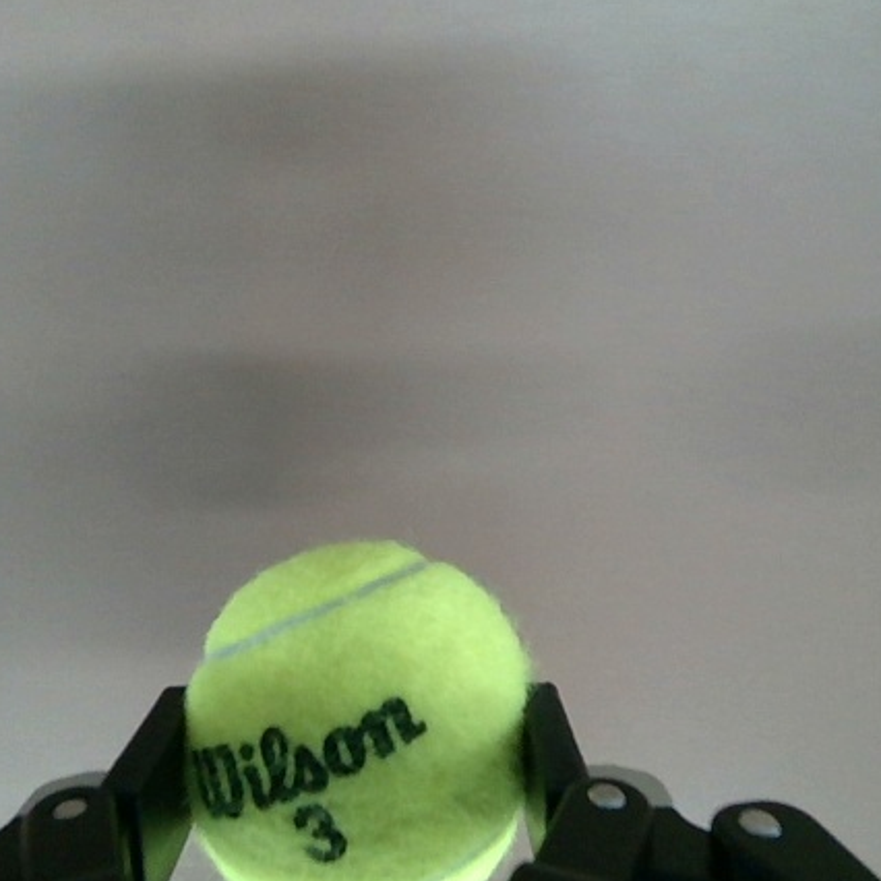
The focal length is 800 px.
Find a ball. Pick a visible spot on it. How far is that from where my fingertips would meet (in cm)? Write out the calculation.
Where the fingertips would meet: pixel (359, 716), depth ≈ 16.4 cm
Ball: pixel (362, 675), depth ≈ 13.1 cm
Ahead = object depth - fingertip depth = 13.1 - 16.4 = -3.3 cm
Right of the fingertips ≈ 0.3 cm
Down from the fingertips ≈ -1.9 cm
Straight-line distance = √(ahead² + right² + down²) = √((-3.3)² + 0.3² + (-1.9)²) = 3.8 cm
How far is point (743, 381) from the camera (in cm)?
31.3
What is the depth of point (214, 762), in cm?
13.5
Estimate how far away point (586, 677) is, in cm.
38.7
